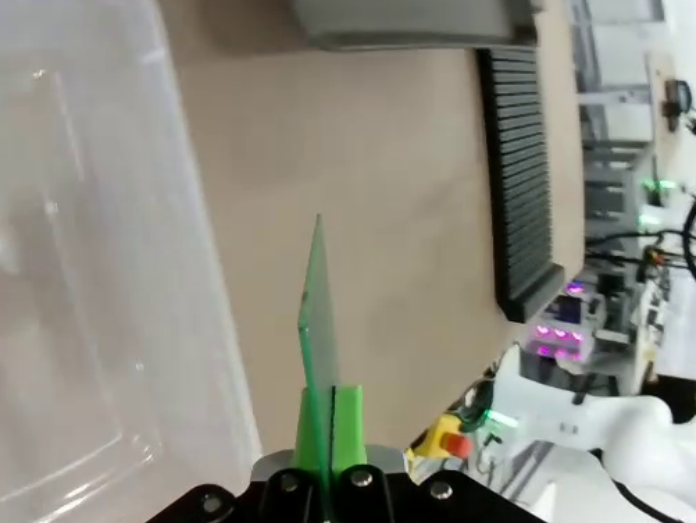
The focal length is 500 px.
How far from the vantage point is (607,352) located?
9.446ft

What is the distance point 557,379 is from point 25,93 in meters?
4.021

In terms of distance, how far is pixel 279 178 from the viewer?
1.289ft

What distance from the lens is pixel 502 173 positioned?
25.31 inches

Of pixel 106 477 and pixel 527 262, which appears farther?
pixel 527 262

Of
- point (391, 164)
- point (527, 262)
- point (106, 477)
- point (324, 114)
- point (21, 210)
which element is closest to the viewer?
point (21, 210)

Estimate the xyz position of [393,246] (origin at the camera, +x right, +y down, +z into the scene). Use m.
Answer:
(0.047, -0.015, 0.511)

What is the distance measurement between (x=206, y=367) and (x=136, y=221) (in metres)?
0.092

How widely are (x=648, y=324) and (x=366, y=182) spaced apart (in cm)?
252.1

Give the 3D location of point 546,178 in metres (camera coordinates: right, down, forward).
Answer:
(0.320, -0.136, 0.760)

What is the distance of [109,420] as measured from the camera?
0.978ft

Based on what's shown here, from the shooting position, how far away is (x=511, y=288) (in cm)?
69.1

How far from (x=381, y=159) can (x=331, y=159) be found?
70mm

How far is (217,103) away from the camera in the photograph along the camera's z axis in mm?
343

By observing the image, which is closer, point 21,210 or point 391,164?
point 21,210

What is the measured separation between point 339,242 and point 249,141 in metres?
0.131

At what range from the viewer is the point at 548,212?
775mm

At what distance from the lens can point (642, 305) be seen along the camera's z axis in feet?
7.466

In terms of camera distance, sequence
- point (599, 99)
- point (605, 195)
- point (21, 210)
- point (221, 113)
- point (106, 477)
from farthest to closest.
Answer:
point (605, 195)
point (599, 99)
point (221, 113)
point (106, 477)
point (21, 210)

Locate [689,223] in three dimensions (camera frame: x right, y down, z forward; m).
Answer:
(0.593, -0.075, 0.731)

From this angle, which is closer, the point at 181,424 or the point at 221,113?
the point at 181,424

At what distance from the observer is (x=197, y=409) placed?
0.293 meters

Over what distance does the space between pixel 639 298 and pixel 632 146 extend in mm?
1154
